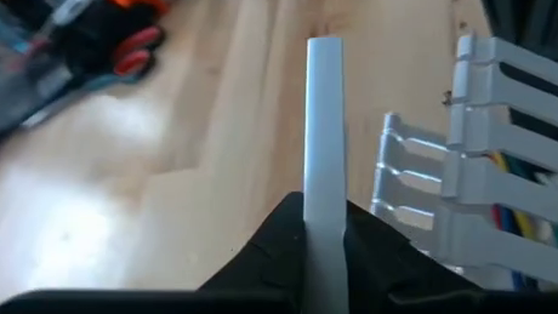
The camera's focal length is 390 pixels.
- How far away does the thin flat white wall near (325,183) sit from the point where this was shot?
A: 1.6 inches
B: 0.7 inches
C: 7.9 inches
D: 3.6 inches
- D
- Using depth, how far is the slotted wall near (490,164) from the spot at pixel (87,15)?
A: 18.5 inches
B: 8.7 inches
- A
- What's the camera's distance to the slotted wall near (490,164)?
A: 1.6 inches
B: 1.0 inches
C: 2.7 inches
D: 4.6 inches
- D
- The spot at pixel (465,133) is how far from the spot at pixel (375,274)?
A: 4.6 inches
B: 3.0 inches
- B
